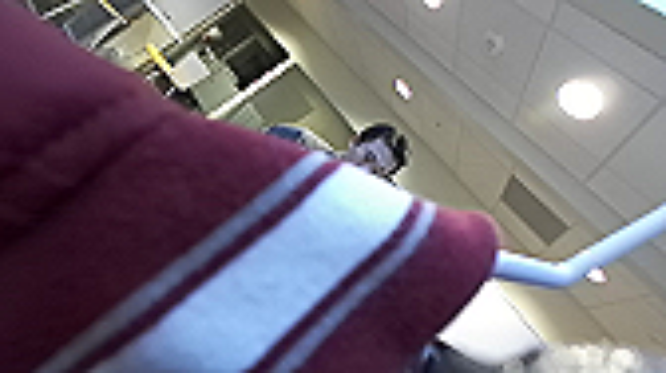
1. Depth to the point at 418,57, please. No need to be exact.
9 feet
